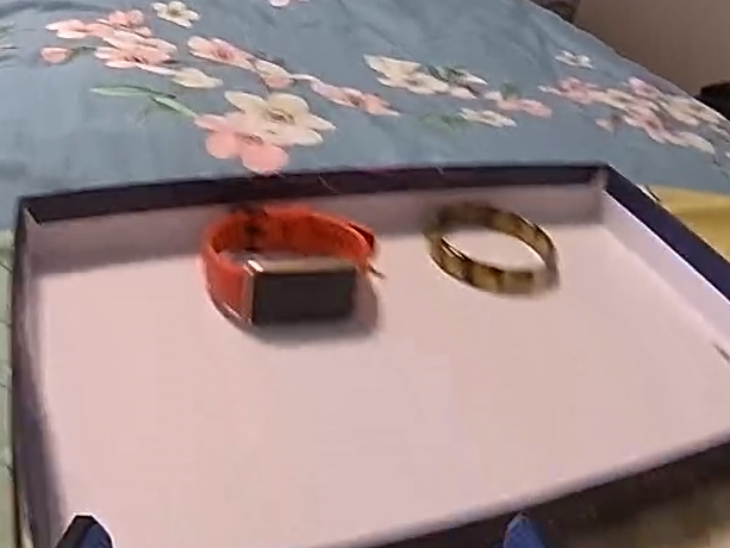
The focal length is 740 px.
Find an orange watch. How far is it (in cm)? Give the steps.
Position in the image: (303, 274)
Edge pixels: (204, 267), (371, 262)
Size in the image = √((371 − 204)² + (267 − 262)²) = 167 px
Real size ≈ 6.1 cm
Depth = focal length × real size ÷ size in the image = 740 × 6.1 ÷ 167 = 27.0 cm
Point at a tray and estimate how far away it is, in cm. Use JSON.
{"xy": [256, 473], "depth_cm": 21.5}
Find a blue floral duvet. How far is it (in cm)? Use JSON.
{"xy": [18, 37], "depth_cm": 64.8}
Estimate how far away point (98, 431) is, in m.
0.221
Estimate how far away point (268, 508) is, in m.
0.205
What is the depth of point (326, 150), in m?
0.555
